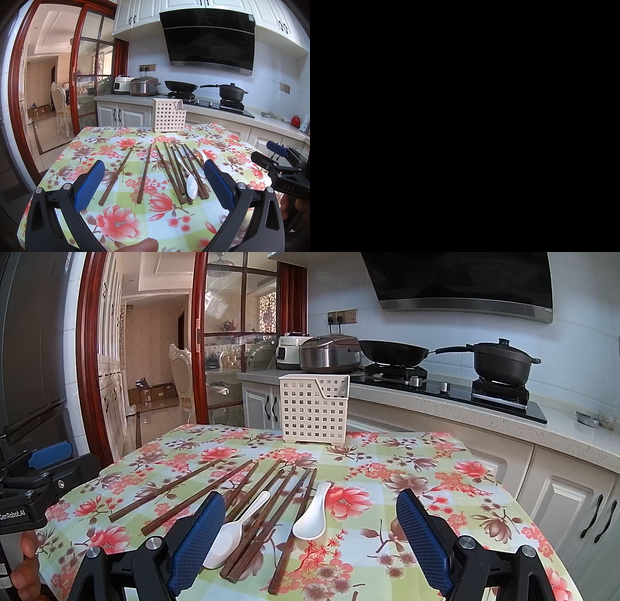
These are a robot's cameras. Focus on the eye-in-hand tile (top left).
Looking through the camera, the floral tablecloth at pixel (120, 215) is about 16.6 cm away.
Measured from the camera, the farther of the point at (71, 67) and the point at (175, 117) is the point at (71, 67).
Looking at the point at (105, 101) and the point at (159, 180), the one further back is the point at (105, 101).
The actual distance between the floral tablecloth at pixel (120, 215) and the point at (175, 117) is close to 44.1 cm.
